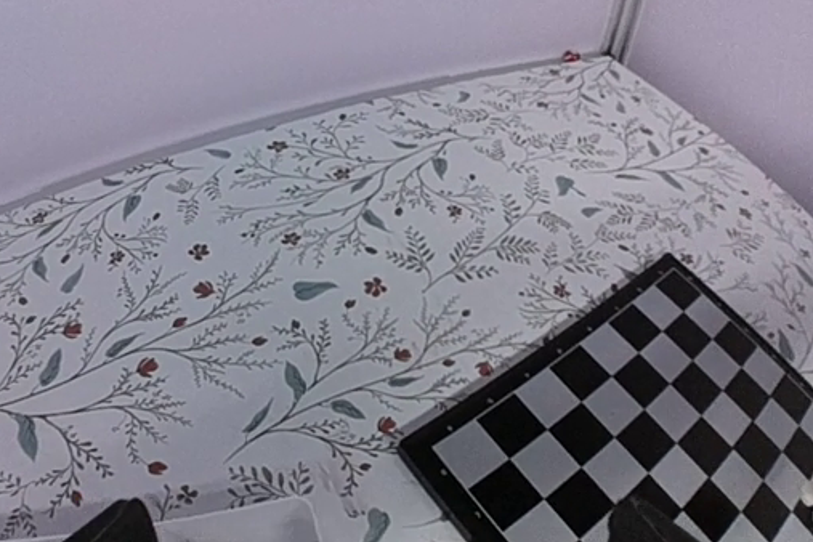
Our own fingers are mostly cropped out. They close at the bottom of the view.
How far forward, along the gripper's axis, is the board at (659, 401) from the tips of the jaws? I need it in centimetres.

about 18.8 centimetres

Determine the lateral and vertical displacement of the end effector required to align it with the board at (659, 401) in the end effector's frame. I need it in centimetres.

18.4 centimetres right / 13.4 centimetres down

